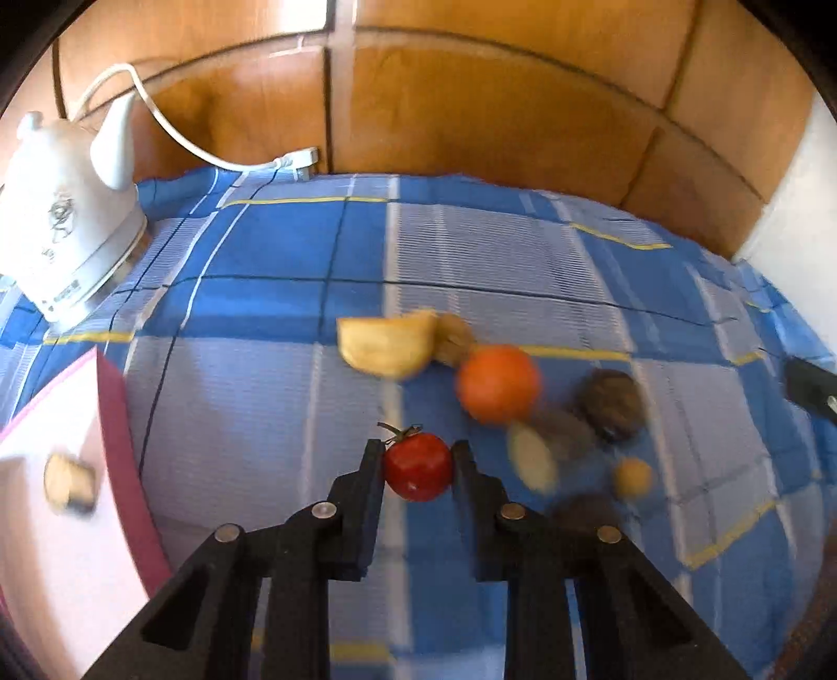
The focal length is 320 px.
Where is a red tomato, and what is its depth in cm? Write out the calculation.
Position in the image: (417, 463)
Edge pixels: (418, 432), (418, 501)
Apparent size = 501 - 432 = 69 px
Real size ≈ 2.4 cm
Distance = focal length * real size / apparent size = 320 * 2.4 / 69 = 11.1 cm
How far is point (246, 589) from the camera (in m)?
0.055
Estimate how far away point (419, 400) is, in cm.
16.2
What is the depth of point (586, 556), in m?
0.060
